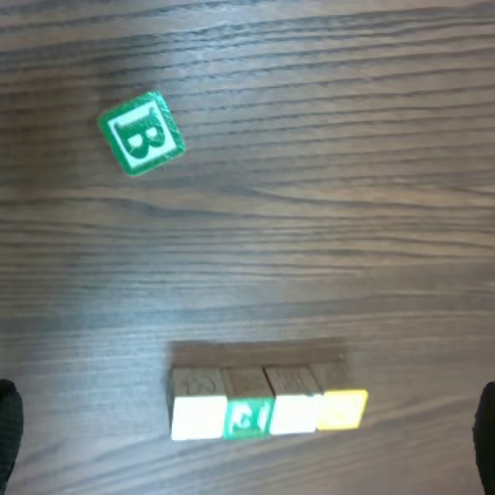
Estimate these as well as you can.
teleop here, will the green-printed block at (248, 417) fit between the pads at 2.4 inches open?
Yes
Checking: how far is the green-printed block at (248, 417) from the yellow block at (343, 406)?
2.4 inches
